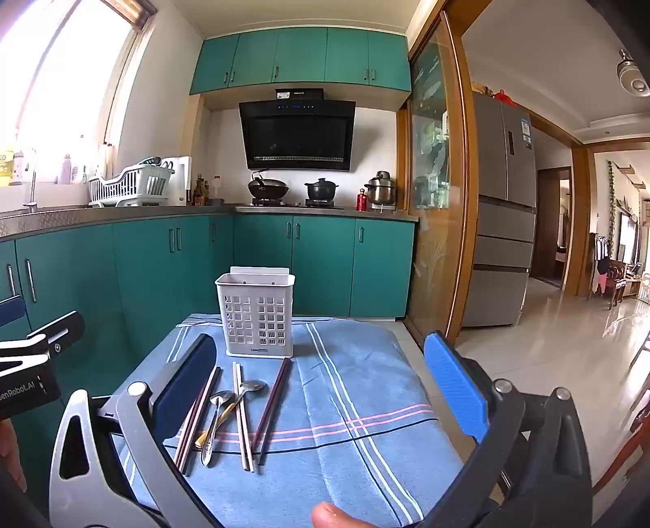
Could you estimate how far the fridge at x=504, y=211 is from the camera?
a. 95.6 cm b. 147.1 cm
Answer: b
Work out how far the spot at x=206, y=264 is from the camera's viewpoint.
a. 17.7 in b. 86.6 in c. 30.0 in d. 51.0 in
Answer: d
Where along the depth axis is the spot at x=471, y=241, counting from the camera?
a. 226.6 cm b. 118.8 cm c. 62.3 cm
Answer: b
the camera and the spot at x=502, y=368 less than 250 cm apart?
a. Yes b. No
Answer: a
